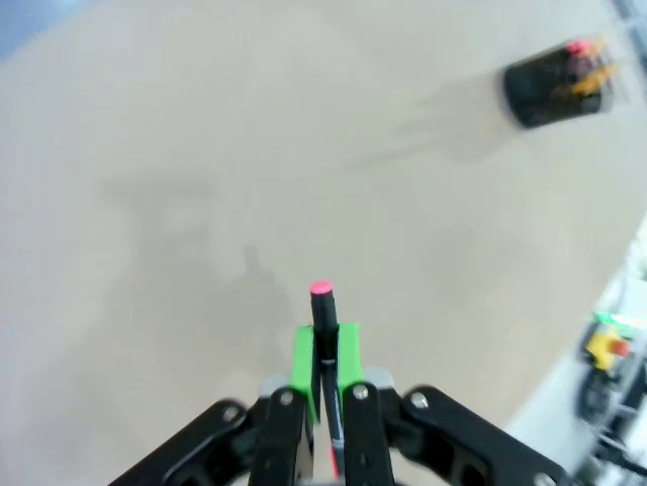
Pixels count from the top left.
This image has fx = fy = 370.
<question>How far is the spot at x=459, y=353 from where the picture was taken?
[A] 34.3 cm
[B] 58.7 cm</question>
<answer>[A] 34.3 cm</answer>
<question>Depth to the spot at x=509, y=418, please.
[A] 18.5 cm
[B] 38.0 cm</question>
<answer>[B] 38.0 cm</answer>
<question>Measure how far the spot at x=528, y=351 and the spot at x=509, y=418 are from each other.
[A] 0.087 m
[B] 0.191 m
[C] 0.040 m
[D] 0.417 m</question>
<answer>[A] 0.087 m</answer>
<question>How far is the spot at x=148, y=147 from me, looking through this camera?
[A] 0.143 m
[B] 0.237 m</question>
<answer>[B] 0.237 m</answer>
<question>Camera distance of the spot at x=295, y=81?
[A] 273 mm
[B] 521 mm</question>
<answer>[A] 273 mm</answer>
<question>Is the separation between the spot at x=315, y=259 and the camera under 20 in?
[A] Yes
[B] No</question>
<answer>[A] Yes</answer>
